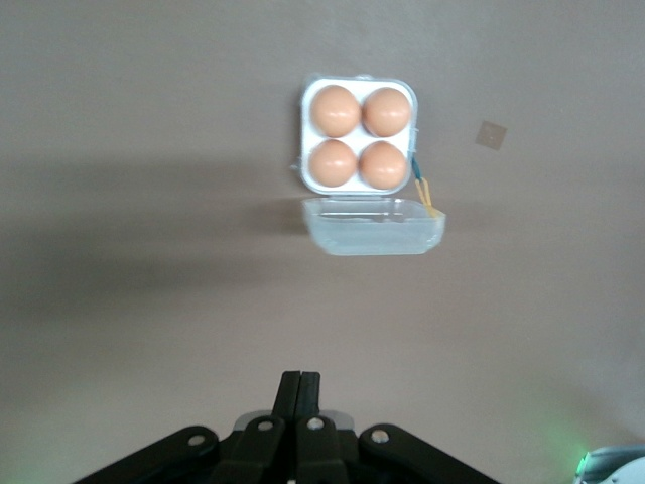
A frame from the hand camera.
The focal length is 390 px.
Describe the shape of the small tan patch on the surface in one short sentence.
The small tan patch is roughly square.
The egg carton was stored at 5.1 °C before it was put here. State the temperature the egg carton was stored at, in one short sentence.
The egg carton was stored at 5.1 °C.
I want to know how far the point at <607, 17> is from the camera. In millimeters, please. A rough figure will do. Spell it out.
three hundred seventy-three millimetres
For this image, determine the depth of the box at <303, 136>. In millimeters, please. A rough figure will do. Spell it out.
three hundred forty-three millimetres
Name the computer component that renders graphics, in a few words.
The graphics processing unit (GPU)
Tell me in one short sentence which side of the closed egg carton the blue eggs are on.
The carton is open, and the eggs in it are brown rather than blue.
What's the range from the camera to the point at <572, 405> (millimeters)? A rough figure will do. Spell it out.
five hundred sixty-one millimetres
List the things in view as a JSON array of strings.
["egg carton", "eggs", "utensil with a blue part and yellowish prongs", "small tan square", "black gripper", "partly visible white and teal object"]
